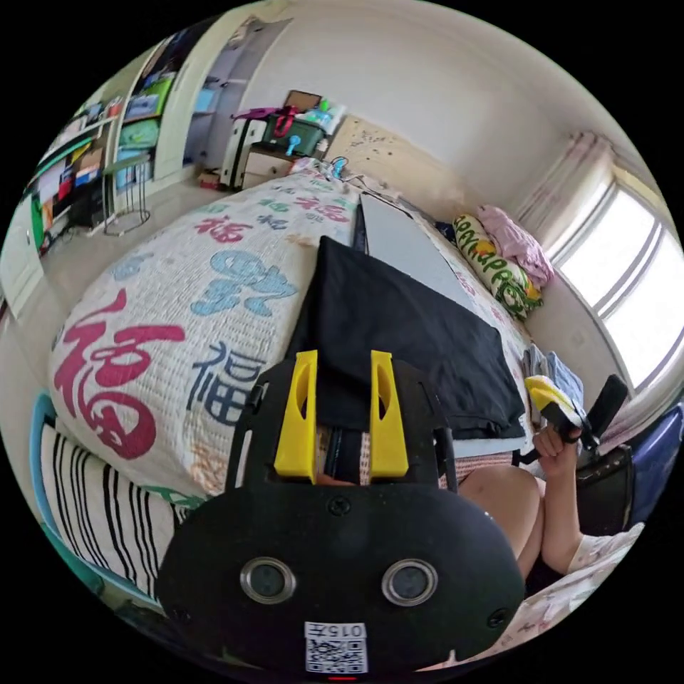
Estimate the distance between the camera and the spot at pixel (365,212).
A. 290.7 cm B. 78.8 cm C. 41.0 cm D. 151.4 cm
B
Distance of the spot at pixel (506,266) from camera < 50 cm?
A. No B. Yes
A
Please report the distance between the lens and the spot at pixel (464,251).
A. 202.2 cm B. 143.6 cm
B
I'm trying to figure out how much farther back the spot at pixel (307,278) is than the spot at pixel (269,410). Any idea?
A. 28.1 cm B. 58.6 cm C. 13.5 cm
A
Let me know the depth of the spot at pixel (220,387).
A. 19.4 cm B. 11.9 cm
A
